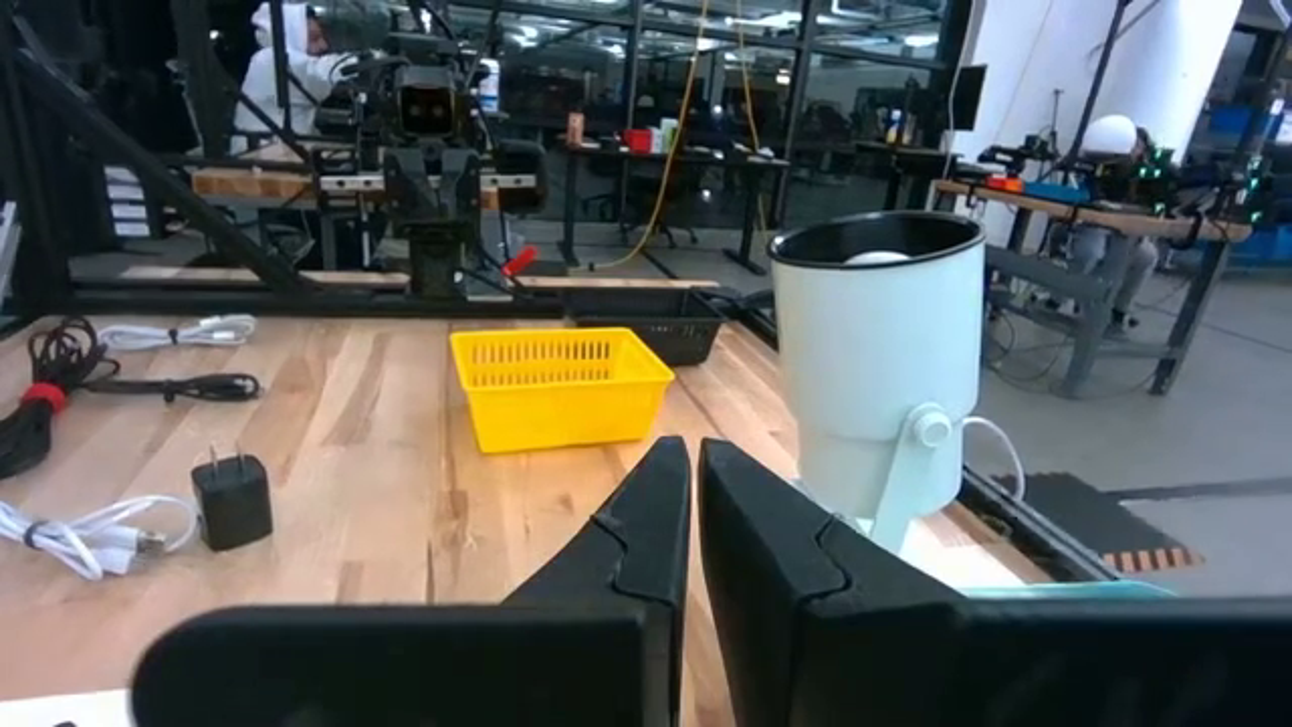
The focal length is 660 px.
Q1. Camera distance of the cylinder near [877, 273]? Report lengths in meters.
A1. Looks like 0.299 meters.

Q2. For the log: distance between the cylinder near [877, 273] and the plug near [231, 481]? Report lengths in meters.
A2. That's roughly 0.342 meters.

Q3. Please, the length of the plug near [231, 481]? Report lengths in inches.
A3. Best guess, 1.9 inches.

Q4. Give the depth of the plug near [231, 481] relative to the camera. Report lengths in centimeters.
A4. Close to 34.4 centimeters.

